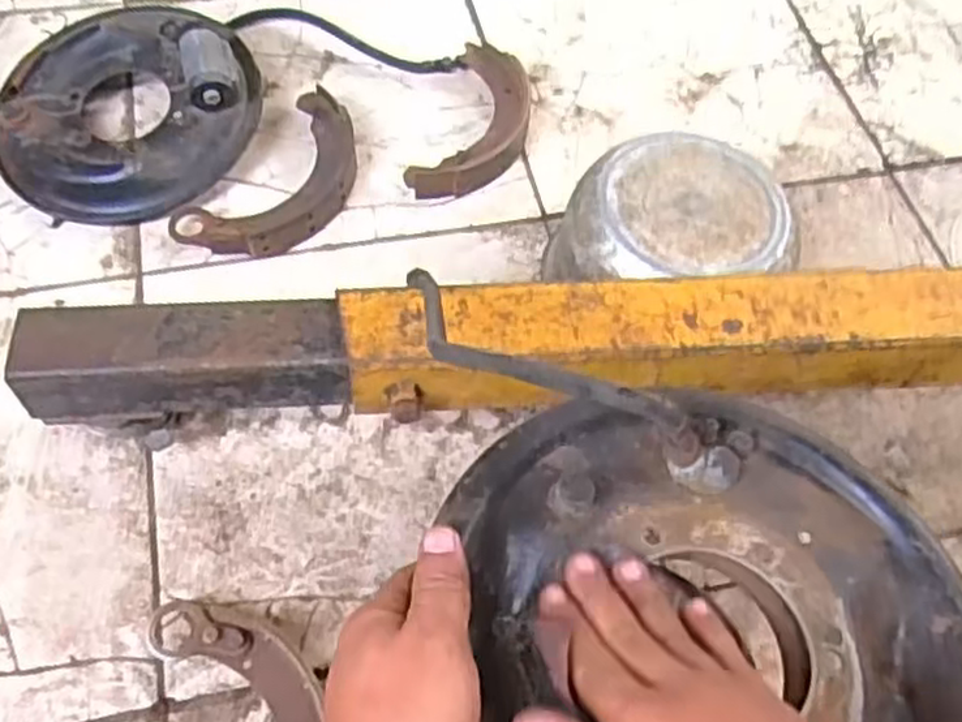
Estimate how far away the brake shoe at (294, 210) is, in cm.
91.1
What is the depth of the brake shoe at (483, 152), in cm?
96.3
